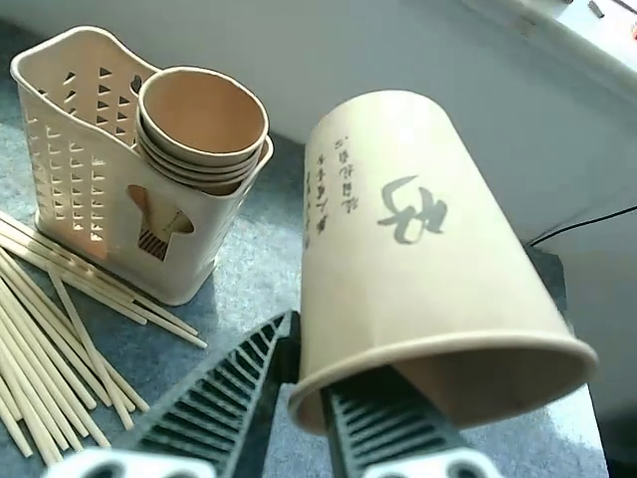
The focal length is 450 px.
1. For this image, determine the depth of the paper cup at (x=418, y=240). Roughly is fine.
It's 0.10 meters away.
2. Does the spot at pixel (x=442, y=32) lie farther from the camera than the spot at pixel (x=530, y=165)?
No.
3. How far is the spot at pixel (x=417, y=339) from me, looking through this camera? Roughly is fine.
Depth: 0.09 meters.
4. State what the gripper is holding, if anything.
a beige cup with dark characters
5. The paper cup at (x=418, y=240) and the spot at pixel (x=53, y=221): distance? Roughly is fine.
I get 0.34 meters.
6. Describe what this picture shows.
A gripper holds a tilted beige cup with dark characters on it above a gray-blue surface, near a perforated holder with stacked cups and a pile of light-colored chopsticks.
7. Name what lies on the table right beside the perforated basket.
a pile of chopsticks
